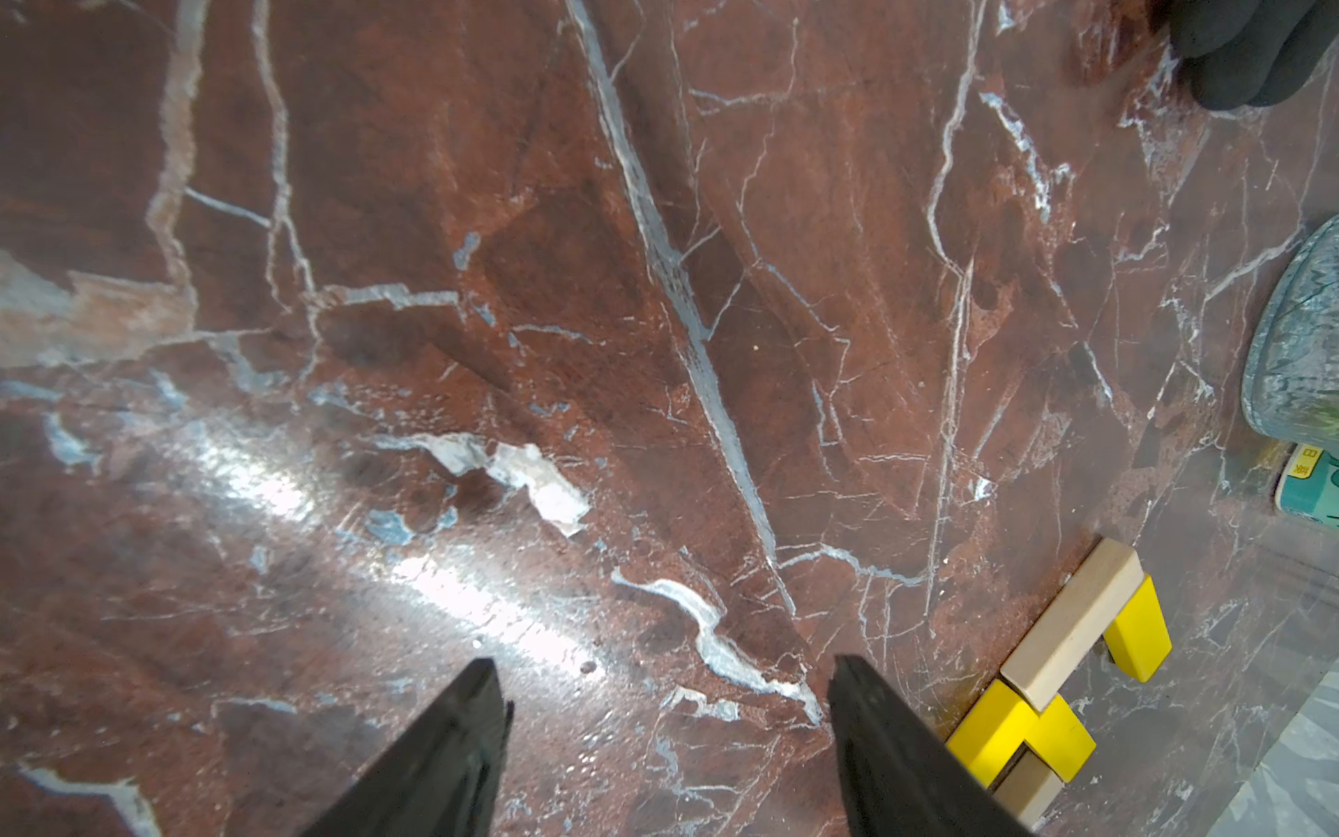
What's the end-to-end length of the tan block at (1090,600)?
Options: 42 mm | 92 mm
92 mm
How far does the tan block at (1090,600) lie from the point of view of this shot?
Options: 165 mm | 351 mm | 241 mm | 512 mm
241 mm
